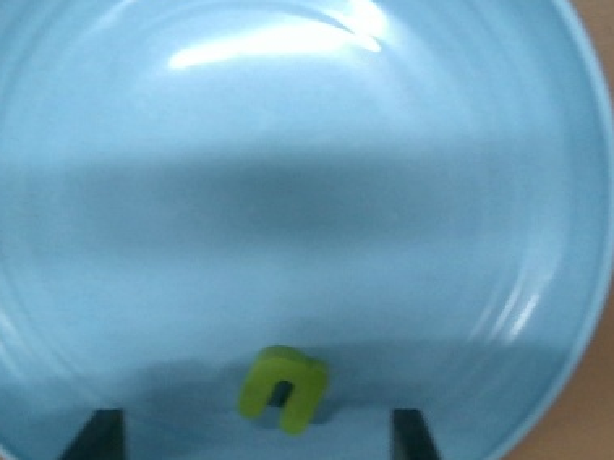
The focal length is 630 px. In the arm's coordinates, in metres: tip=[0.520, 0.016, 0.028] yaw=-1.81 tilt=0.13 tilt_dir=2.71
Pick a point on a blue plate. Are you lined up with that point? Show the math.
Blue plate: pixel (238, 89)
Where the gripper would land: (263, 392)
Error right in the image ≈ -0.005 m
Error up in the image ≈ 0.088 m
Image right, in the arm's axes = (cos(yaw), sin(yaw)) = (cos(-1.81), sin(-1.81)) = (-0.237, -0.972)
Image up, in the arm's axes = (-sin(yaw), cos(yaw)) = (0.972, -0.237)
Move = error right * image right + error up * image up = -0.005 * (-0.237, -0.972) + 0.088 * (0.972, -0.237) = (0.087, -0.016) m
New position = tip + move = (0.520, 0.016) + (0.087, -0.016) = (0.607, 0.000) m
Length of the move = sqrt(0.087^2 + (-0.016)^2) = 0.088 m
Lined up (within 0.02 m)? 0.088 >= 0.02, so no
